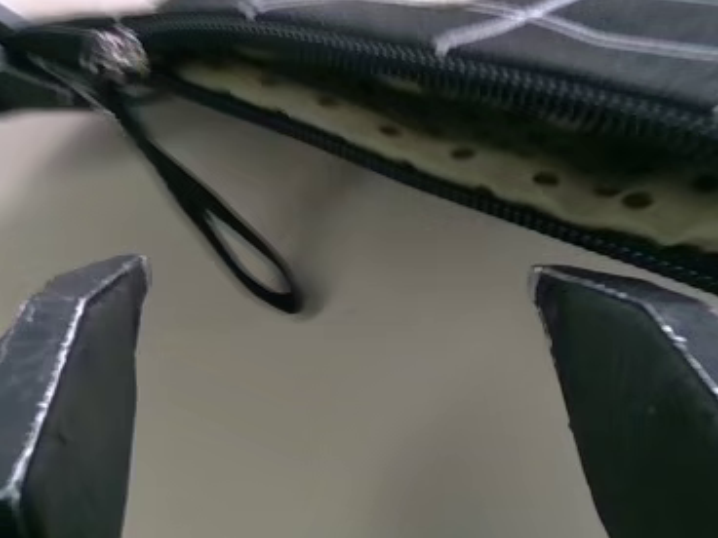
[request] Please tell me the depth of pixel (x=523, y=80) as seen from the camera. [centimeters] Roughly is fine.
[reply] 11
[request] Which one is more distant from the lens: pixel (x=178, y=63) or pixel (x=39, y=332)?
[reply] pixel (x=178, y=63)
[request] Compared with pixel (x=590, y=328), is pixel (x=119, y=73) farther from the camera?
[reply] yes
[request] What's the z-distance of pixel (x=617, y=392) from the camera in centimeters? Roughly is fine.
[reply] 8
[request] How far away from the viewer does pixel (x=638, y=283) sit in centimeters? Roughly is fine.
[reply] 9
